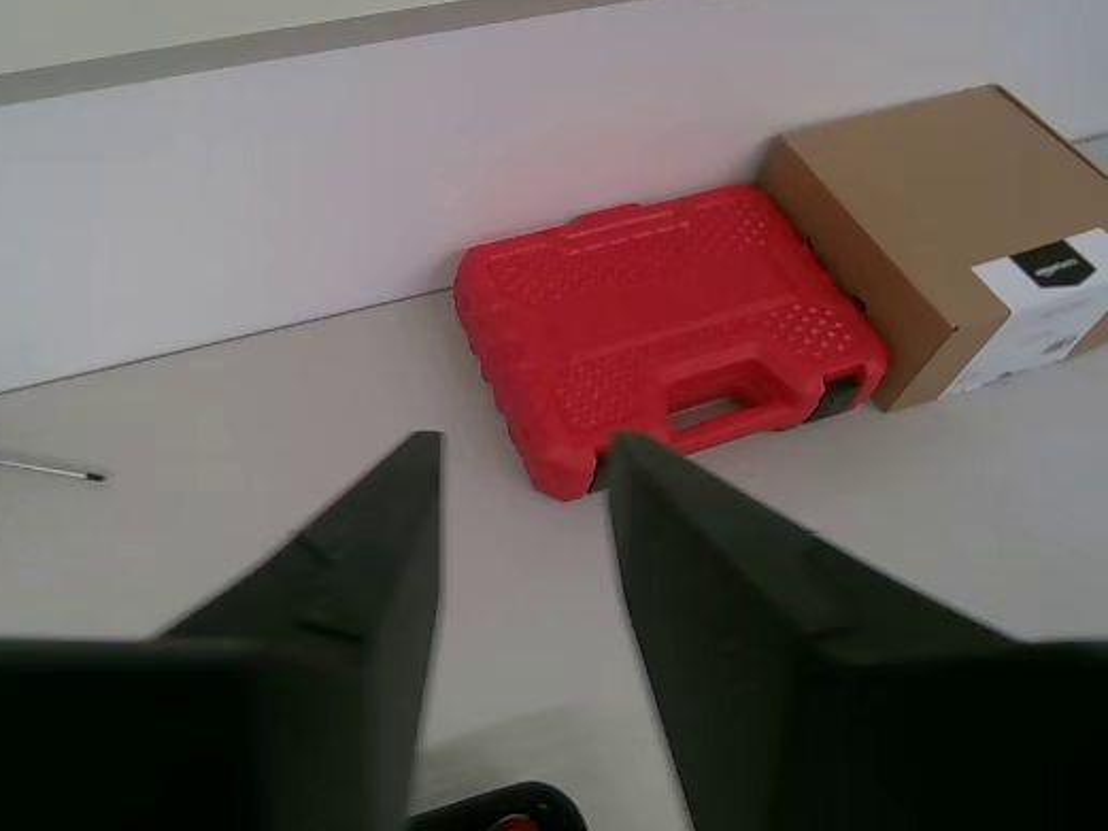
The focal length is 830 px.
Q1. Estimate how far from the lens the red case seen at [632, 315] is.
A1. 608 millimeters or so.

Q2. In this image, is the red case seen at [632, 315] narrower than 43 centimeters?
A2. Yes

